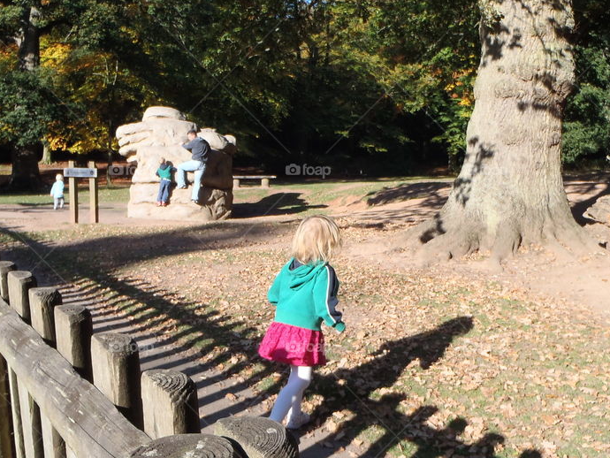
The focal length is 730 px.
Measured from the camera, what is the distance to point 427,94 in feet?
108

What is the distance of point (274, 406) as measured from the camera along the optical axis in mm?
4754

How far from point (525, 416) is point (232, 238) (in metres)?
9.00

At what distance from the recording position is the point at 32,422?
2438mm

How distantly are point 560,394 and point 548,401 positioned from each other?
181 millimetres

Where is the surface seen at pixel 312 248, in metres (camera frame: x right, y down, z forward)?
(0.05, 0.12, 4.58)

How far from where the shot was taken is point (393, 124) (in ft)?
130

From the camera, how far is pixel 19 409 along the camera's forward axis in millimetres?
2720

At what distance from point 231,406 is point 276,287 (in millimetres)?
1101

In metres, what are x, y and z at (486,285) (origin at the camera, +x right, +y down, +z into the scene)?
(2.17, 0.67, 8.73)

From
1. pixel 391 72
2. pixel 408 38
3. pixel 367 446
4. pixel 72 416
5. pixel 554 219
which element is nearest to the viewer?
pixel 72 416

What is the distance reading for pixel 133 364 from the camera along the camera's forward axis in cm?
197

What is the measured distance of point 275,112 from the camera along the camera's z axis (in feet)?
109

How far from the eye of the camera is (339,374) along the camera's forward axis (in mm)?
5995

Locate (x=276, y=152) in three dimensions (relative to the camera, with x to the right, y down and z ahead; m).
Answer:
(-1.53, -4.04, 38.30)

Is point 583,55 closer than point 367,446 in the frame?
No

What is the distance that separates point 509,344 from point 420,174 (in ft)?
112

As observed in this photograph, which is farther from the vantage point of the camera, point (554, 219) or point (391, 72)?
point (391, 72)

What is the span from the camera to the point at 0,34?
84.1 ft

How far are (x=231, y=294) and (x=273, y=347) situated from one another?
13.3 ft

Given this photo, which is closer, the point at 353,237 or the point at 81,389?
the point at 81,389

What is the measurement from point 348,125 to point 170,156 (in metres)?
20.4

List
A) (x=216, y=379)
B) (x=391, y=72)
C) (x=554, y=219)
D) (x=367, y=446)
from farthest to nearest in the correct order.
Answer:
(x=391, y=72) > (x=554, y=219) > (x=216, y=379) > (x=367, y=446)
